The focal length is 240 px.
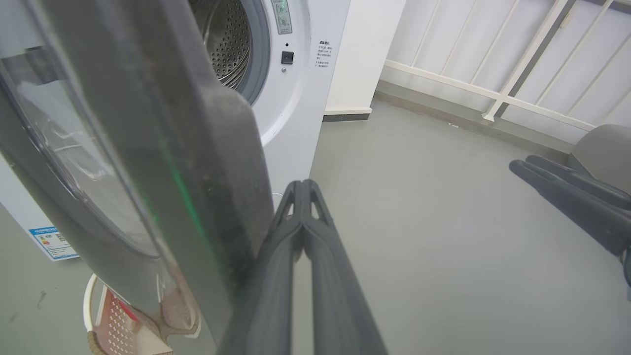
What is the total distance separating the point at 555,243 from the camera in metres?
0.882

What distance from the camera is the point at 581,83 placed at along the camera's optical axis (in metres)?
1.354

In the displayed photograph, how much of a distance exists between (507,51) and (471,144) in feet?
2.102

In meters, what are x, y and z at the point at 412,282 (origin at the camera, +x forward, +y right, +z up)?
(0.673, 0.277, -0.312)

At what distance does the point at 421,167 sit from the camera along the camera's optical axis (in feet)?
3.708

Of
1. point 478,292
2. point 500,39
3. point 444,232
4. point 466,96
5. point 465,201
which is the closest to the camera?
point 478,292

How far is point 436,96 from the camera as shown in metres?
1.799

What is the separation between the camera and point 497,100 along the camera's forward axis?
1.579 m

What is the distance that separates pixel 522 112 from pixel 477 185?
0.962m

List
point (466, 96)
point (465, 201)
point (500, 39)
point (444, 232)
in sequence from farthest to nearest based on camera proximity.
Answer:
1. point (466, 96)
2. point (500, 39)
3. point (465, 201)
4. point (444, 232)

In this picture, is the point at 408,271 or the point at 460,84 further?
the point at 460,84

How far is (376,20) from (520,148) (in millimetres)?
1233

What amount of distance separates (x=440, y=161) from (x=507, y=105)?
906 millimetres

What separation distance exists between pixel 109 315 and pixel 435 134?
155.8 cm

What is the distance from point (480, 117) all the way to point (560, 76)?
479 millimetres

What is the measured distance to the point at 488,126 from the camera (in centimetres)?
160.1

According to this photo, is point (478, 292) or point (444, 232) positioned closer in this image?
point (478, 292)

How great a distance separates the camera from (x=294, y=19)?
0.406 metres

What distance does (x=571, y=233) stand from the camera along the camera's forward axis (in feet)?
3.075

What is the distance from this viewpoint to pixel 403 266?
709mm

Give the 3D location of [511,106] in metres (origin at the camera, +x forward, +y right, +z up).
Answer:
(1.609, 1.351, 0.441)

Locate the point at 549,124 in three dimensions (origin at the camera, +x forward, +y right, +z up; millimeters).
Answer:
(1572, 1598, 321)
